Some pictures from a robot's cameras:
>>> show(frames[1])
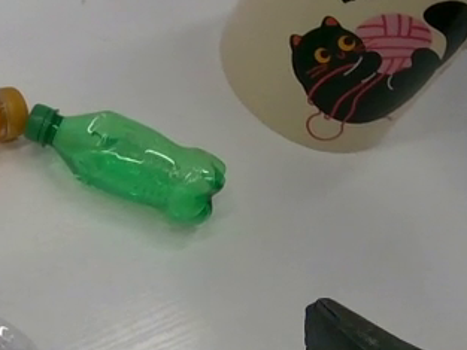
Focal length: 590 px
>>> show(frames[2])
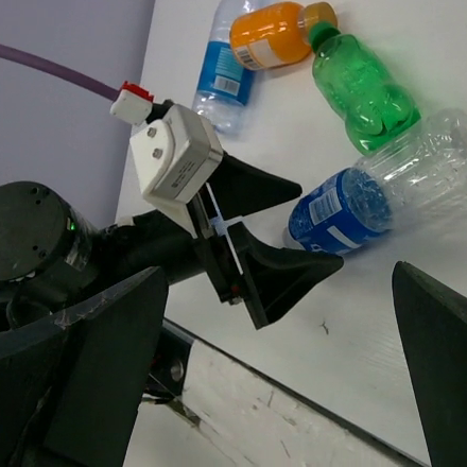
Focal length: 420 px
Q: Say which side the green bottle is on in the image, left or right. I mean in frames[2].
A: right
